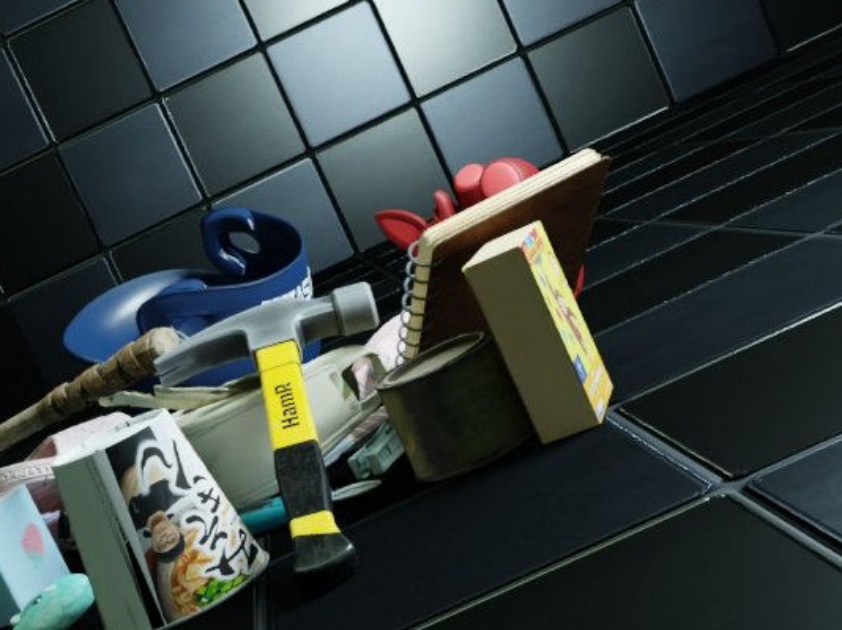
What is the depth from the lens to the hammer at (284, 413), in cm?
97.9
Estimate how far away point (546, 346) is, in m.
0.937
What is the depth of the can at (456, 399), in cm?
99.0
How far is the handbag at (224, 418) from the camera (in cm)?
116.8
